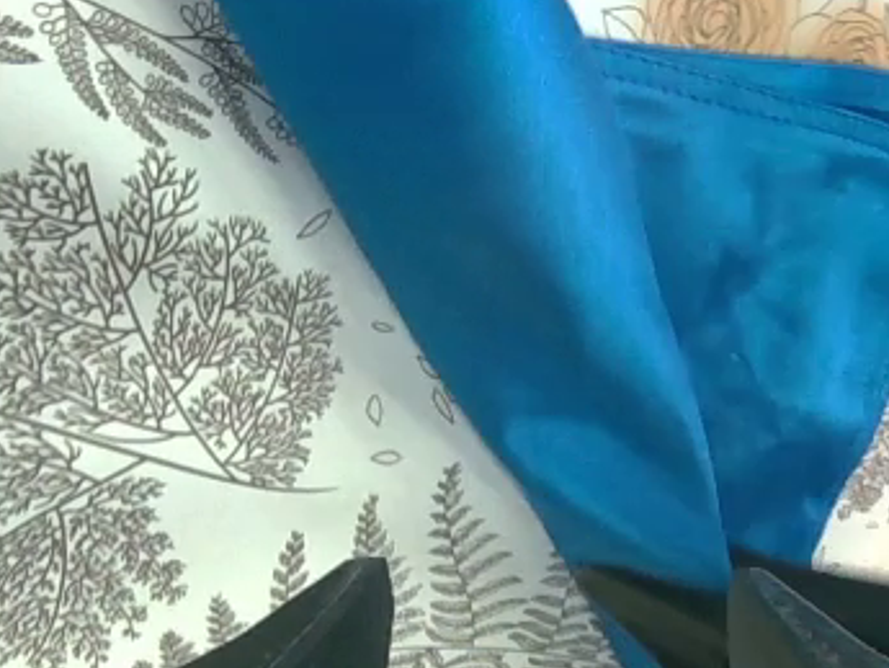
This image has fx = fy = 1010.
In the approach direction, what's the distance between the fingertips and the cloth at (501,171), in inches? Number only. -> 2.0
Estimate the left/right move needed to align the gripper with the cloth at (501,171). In inches, please. Number only. Use signs: + is right. -> -0.3
